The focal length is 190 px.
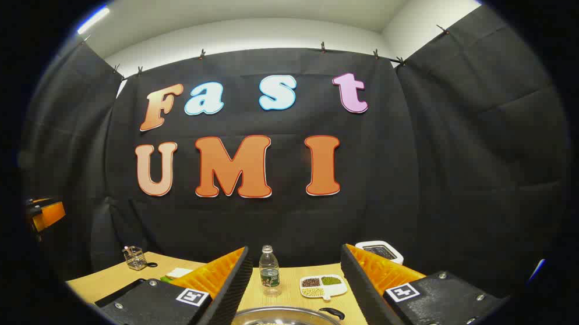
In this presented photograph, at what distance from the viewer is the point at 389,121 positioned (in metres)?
0.862

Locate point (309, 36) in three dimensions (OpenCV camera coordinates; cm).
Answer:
(14.4, -108.0, 108.1)

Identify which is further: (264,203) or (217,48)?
(217,48)

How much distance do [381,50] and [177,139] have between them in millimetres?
1602

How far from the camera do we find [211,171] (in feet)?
2.507

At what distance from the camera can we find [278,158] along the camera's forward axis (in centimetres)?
79.4

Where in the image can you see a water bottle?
(269, 270)

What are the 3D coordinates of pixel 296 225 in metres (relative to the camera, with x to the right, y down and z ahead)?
(0.028, 0.309, 0.754)

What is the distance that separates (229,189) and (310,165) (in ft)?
1.220

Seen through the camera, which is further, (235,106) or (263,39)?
(263,39)

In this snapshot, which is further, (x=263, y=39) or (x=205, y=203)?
(x=263, y=39)

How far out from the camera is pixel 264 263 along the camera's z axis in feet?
1.484

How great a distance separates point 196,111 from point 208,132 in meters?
0.156

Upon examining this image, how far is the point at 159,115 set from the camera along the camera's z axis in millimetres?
783

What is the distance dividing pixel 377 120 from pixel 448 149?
0.420m

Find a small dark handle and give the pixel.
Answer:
[331,311]

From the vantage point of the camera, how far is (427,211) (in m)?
0.730

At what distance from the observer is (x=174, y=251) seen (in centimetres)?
69.2

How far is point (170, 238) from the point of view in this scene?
2.300 feet
